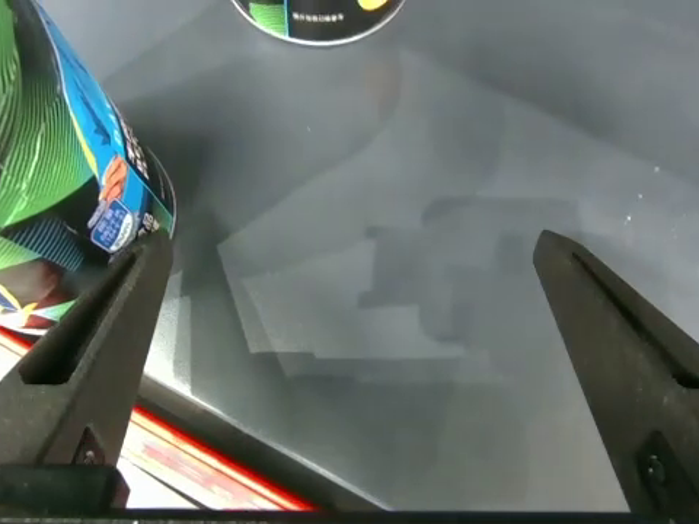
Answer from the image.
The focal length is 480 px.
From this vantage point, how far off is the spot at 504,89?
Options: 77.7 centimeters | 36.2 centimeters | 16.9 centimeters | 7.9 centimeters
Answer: 16.9 centimeters
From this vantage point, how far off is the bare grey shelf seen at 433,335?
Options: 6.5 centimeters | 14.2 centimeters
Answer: 14.2 centimeters
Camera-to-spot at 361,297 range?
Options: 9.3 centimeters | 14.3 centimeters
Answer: 14.3 centimeters
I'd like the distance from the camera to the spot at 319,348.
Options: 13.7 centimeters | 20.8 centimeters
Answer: 13.7 centimeters
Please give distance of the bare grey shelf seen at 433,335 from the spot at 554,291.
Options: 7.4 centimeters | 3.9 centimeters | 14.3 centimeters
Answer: 3.9 centimeters
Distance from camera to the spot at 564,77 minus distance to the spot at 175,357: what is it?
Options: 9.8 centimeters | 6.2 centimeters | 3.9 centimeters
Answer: 3.9 centimeters
